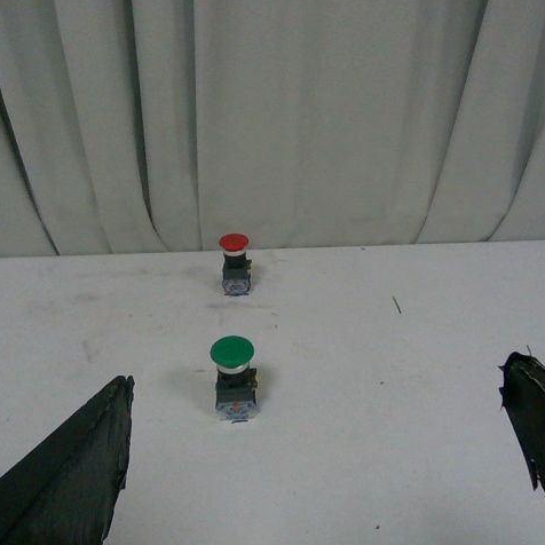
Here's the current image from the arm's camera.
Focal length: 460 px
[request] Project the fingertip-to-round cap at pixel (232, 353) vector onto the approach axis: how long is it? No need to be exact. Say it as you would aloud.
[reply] twenty-three centimetres
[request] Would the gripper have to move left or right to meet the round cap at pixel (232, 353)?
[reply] left
